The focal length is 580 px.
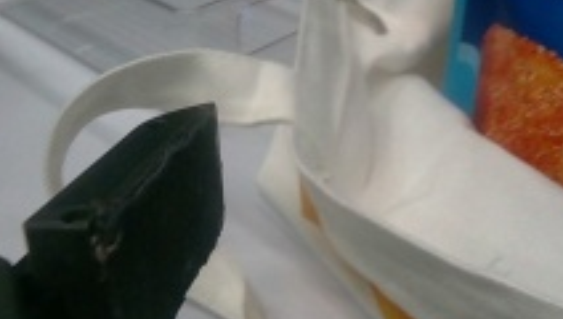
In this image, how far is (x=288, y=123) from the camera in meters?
0.183

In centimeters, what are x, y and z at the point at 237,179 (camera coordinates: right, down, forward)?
(-2.2, 1.0, 32.0)

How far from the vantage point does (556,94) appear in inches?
7.82

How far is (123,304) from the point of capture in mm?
70

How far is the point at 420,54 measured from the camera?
0.277m

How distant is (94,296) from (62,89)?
1.167 feet

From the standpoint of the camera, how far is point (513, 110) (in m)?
0.220

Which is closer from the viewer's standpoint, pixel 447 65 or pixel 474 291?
pixel 474 291

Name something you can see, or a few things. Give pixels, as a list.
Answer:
- bag (466, 245)

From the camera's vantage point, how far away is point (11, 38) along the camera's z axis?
45.8 centimetres

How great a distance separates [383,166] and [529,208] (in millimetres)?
66

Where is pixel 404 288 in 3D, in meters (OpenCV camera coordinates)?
(0.034, 0.035, 0.156)

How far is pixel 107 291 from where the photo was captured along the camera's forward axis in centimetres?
6.8

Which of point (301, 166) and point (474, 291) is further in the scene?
point (301, 166)

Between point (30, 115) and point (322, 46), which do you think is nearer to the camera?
point (322, 46)

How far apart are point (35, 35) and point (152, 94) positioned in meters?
0.303

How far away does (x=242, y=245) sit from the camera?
28.1cm

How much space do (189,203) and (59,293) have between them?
0.068ft
